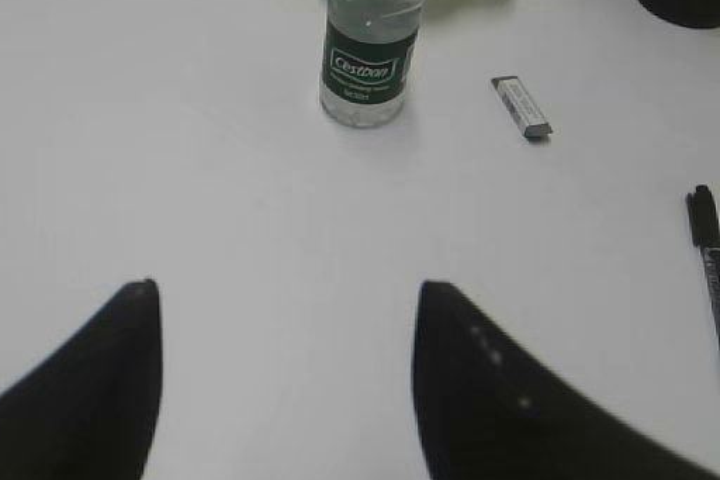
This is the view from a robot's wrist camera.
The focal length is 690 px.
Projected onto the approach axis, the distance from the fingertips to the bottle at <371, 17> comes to 31.0 centimetres.
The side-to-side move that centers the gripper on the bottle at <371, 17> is 5.5 centimetres to the right.
